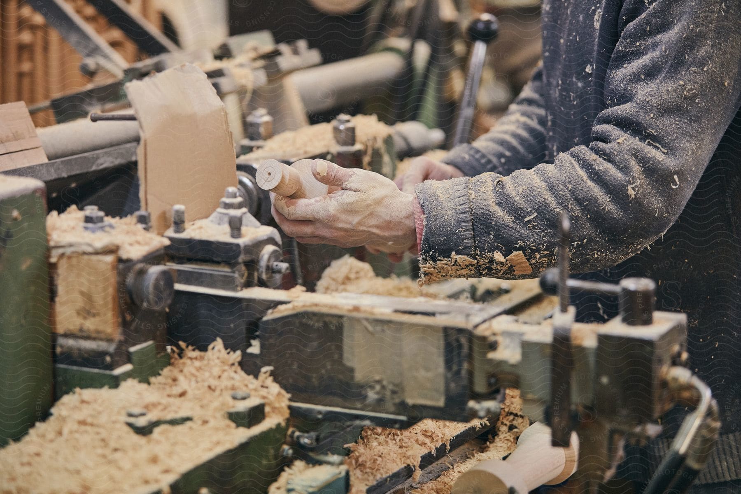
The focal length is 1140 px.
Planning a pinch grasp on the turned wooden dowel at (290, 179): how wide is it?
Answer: about 0.04 metres
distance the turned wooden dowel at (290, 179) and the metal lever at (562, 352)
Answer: about 0.37 metres
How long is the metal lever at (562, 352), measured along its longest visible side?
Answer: about 0.23 metres
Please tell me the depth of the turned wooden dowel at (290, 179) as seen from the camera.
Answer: about 1.29 metres
